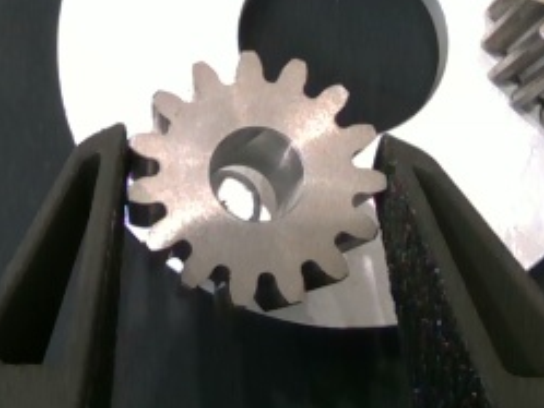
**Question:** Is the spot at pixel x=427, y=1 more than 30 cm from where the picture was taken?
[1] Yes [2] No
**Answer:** [2]

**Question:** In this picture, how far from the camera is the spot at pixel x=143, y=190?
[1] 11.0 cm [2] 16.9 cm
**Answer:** [1]

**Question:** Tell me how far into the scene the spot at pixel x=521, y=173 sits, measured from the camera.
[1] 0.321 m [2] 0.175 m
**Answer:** [2]

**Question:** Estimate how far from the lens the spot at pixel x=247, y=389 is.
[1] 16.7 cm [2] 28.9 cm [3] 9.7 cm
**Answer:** [1]

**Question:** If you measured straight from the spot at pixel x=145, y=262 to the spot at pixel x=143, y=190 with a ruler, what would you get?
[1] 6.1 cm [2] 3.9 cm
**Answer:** [1]

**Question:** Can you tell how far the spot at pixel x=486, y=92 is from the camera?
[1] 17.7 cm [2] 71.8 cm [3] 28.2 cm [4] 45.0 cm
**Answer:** [1]

